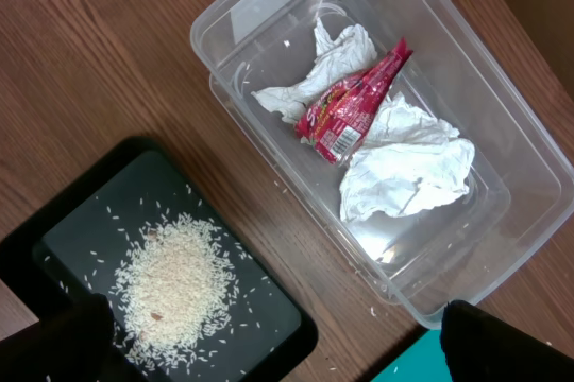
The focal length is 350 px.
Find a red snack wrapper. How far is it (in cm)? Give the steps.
Position in the image: (335, 123)
Edges: (314, 149), (405, 41)
Apparent size = √((405 - 314)² + (149 - 41)²) = 141 px
Physical size ≈ 13.0 cm
Distance from the camera = focal length · physical size / apparent size = 350 · 13.0 / 141 = 32.3 cm
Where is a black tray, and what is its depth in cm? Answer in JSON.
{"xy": [45, 258], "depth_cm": 34.4}
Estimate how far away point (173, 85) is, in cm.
35.6
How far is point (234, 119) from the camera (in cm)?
36.2
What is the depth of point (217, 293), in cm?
36.1
